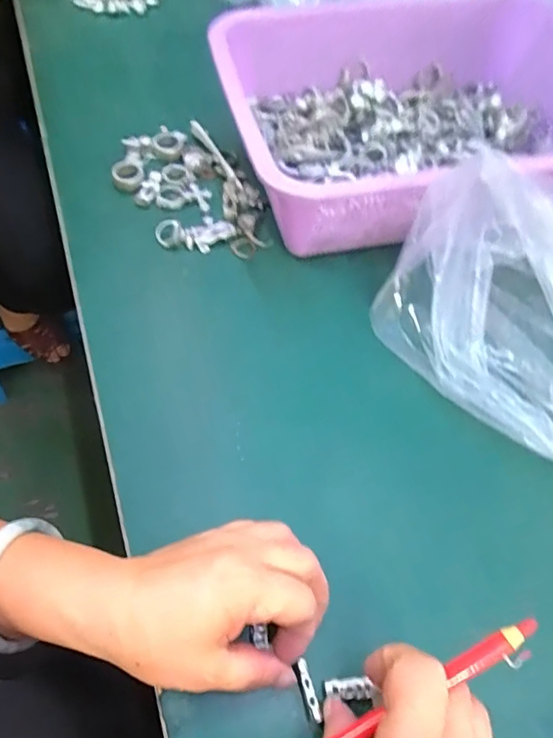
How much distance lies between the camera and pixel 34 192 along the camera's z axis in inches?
29.15

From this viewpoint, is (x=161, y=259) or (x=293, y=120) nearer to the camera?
(x=161, y=259)

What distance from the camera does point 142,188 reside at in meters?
0.463

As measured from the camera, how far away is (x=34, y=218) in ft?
2.561

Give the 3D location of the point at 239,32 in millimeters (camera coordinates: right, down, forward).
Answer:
(-35, -252, 470)

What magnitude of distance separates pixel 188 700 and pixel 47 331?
2.927ft

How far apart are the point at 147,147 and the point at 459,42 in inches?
11.57

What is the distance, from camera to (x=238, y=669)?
217 millimetres

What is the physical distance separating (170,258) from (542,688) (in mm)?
383

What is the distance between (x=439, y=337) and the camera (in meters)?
0.363

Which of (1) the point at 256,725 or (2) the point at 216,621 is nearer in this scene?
(2) the point at 216,621

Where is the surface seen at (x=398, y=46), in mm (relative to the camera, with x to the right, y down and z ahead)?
(100, -269, 539)

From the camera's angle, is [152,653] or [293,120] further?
[293,120]

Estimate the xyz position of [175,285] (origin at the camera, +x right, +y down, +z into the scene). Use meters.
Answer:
(-0.086, -0.058, 0.432)

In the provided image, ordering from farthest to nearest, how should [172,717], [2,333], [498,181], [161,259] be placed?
1. [2,333]
2. [161,259]
3. [498,181]
4. [172,717]

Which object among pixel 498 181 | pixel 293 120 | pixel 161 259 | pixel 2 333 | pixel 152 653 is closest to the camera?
pixel 152 653

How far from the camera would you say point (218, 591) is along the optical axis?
0.698 ft

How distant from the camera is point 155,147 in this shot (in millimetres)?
490

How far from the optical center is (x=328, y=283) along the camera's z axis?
0.443 m

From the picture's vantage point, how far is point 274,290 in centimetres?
44.2

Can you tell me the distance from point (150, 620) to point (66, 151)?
42.0 centimetres

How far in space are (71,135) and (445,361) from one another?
14.92 inches

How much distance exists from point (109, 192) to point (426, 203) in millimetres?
259
